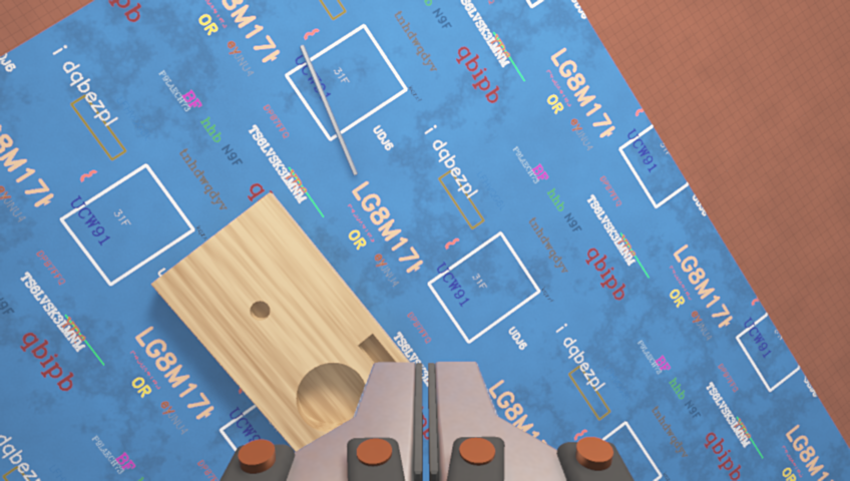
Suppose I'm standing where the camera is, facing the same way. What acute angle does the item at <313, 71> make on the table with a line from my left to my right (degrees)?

67°.

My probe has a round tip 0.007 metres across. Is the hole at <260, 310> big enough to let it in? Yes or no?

Yes.

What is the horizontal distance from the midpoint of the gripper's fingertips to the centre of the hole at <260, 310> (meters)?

0.062 metres.

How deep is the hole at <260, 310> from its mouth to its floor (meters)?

0.008 metres.

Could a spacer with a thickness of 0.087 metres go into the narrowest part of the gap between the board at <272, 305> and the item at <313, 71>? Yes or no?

No.

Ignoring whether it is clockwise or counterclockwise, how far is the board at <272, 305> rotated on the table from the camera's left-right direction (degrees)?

52°.

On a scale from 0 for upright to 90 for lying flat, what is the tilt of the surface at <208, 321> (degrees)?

90°.

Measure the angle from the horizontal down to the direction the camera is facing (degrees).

81°.

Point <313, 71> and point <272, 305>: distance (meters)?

0.138 metres.

